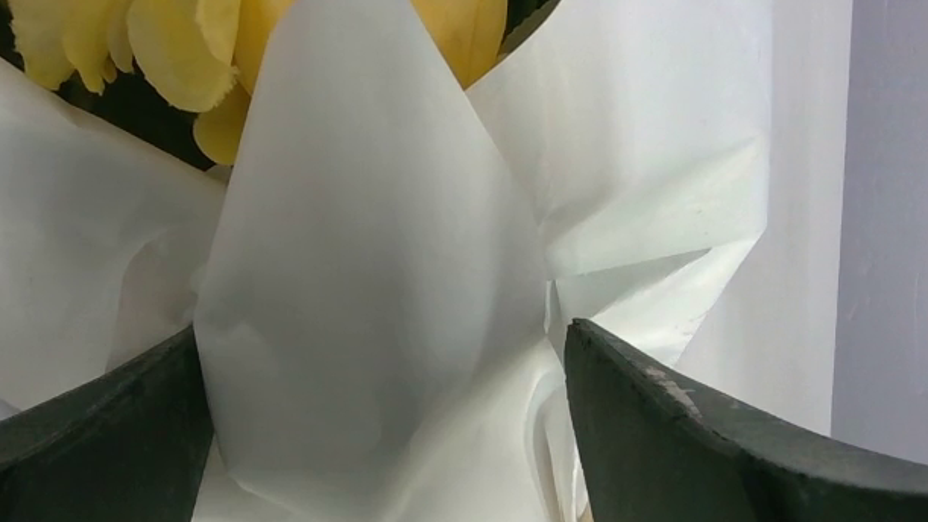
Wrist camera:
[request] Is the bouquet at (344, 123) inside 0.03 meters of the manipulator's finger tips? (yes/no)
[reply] no
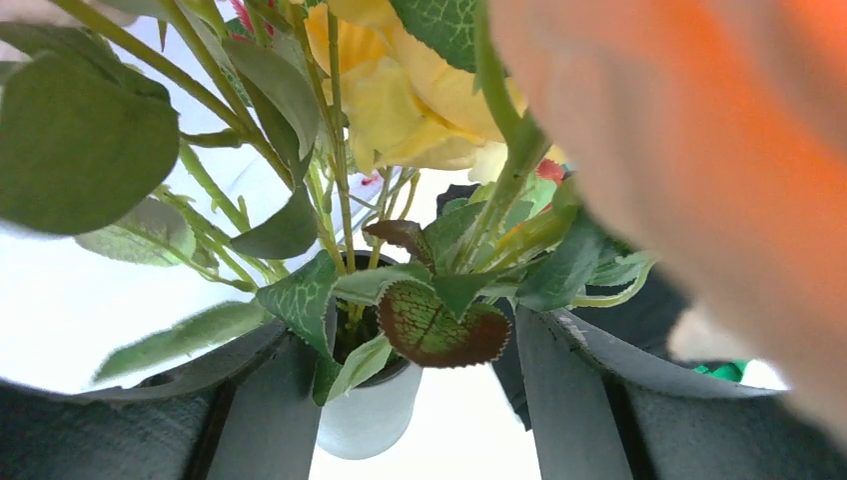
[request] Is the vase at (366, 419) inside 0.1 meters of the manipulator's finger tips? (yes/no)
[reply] no
